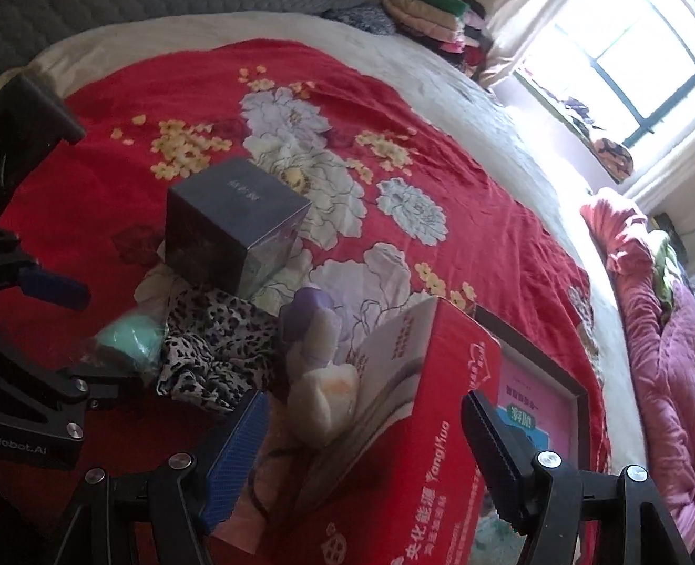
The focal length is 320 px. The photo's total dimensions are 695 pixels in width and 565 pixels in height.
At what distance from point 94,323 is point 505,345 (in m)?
0.367

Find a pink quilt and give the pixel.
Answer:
(690,370)

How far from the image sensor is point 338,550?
101mm

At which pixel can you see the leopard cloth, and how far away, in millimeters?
[217, 349], 187 millimeters

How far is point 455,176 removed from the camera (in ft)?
1.676

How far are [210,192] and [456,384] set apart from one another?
188mm

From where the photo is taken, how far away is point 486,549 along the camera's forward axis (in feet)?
0.424

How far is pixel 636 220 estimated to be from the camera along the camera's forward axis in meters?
0.760

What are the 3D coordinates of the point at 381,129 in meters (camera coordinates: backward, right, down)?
(-0.476, 0.051, -0.244)

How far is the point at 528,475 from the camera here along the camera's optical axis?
6.3 centimetres

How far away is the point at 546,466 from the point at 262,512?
5.90 inches

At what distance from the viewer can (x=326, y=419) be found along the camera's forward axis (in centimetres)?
14.6

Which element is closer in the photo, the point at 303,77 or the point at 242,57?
the point at 242,57

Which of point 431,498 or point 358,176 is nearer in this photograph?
point 431,498

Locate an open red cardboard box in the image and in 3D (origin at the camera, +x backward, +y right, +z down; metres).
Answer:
(417,475), at (-0.122, 0.030, 0.084)

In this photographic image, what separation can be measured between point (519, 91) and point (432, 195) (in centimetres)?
255.1

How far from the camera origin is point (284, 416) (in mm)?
177

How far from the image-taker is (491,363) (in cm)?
18.3

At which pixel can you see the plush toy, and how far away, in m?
(317, 370), 0.159 m

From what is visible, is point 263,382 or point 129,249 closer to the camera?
point 263,382

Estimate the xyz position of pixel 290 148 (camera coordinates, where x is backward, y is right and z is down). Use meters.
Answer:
(-0.356, -0.067, -0.158)
